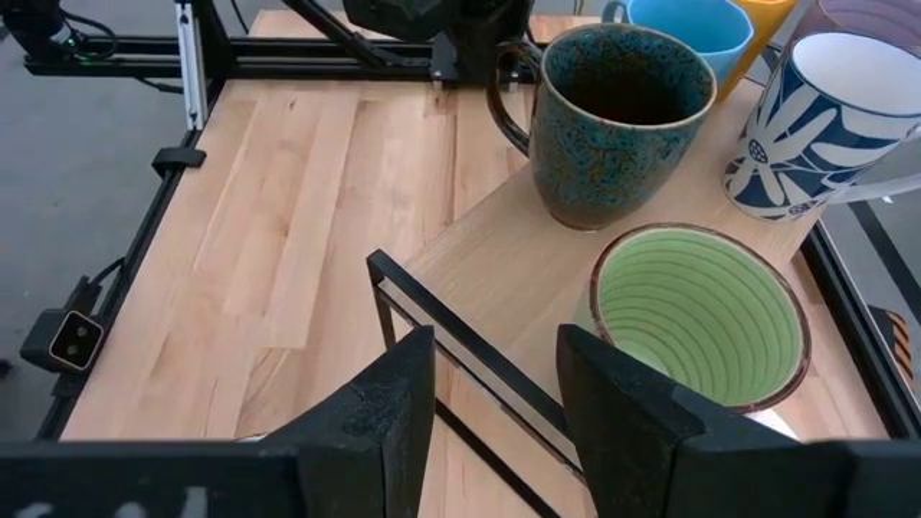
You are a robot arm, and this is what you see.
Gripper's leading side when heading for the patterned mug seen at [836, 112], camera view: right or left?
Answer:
right
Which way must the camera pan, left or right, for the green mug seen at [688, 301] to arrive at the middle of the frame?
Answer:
right
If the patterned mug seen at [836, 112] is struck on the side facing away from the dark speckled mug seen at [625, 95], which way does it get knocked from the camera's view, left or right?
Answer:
left
